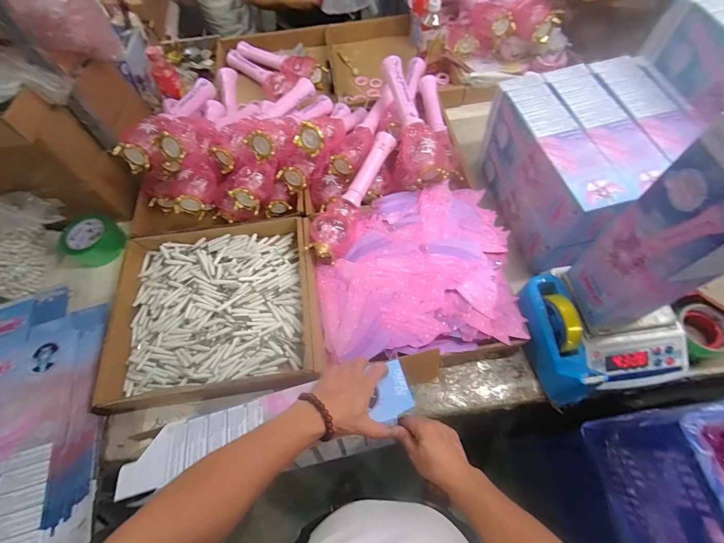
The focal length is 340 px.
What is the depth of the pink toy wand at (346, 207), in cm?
73.2
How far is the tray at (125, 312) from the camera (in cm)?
68.6
